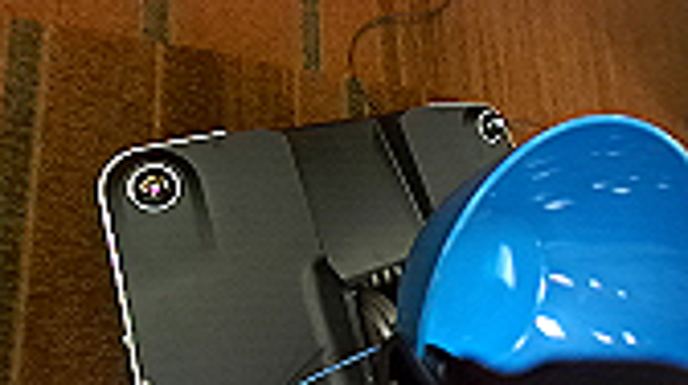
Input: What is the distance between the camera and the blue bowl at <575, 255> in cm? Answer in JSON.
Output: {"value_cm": 20.2}
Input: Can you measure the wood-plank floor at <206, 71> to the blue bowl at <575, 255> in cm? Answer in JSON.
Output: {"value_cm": 73.6}
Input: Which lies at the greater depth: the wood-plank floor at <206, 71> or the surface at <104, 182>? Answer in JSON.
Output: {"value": "wood-plank floor at <206, 71>"}
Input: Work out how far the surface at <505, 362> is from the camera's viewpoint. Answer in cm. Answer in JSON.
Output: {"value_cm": 17.4}
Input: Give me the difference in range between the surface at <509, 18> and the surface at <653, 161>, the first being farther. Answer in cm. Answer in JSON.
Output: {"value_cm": 105.0}
